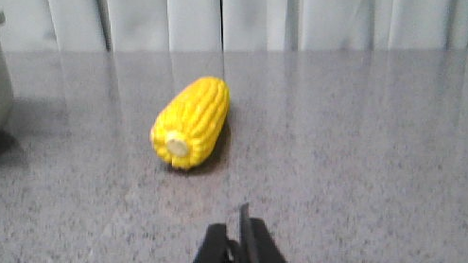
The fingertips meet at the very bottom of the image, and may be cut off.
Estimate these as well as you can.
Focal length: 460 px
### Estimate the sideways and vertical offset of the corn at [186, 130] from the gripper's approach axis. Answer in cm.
left: 4 cm, down: 5 cm

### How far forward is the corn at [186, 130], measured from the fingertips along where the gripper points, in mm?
238 mm

